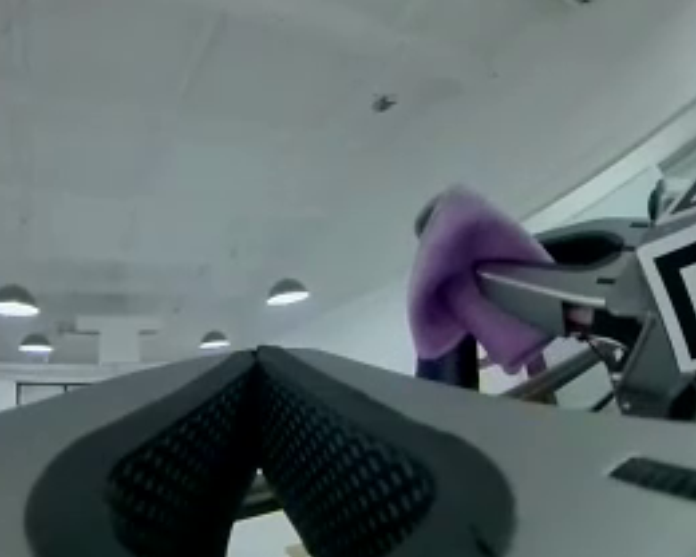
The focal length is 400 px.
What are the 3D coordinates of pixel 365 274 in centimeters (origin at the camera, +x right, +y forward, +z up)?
(22.8, 541.1, 4.7)

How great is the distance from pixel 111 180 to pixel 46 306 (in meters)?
3.685

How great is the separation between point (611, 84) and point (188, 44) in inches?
132.94

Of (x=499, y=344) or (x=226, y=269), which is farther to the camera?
(x=226, y=269)

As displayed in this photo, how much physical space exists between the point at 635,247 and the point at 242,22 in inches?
114.54

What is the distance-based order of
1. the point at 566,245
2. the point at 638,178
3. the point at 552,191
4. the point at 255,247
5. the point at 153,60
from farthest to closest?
1. the point at 255,247
2. the point at 638,178
3. the point at 552,191
4. the point at 153,60
5. the point at 566,245

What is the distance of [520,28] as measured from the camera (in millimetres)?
3191

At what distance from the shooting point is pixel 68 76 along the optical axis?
2.296 metres

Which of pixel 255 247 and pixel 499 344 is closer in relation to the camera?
pixel 499 344

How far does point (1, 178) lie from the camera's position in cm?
306.5

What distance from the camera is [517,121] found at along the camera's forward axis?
11.506ft

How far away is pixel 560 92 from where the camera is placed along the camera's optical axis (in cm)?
315.0

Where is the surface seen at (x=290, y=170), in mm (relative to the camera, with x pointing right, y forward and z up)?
(-628, 4382, 1195)

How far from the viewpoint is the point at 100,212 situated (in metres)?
4.125

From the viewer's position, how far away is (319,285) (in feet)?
20.168

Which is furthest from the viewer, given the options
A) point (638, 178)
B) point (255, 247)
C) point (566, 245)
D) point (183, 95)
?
point (255, 247)

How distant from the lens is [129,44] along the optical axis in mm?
2234

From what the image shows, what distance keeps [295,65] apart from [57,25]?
73.98 inches

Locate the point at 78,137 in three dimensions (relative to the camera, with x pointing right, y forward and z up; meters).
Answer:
(-2.401, 2.943, 1.143)

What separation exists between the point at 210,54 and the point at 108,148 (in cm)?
146.3

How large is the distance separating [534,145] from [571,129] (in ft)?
1.212

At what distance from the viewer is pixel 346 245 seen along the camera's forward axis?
18.115 ft
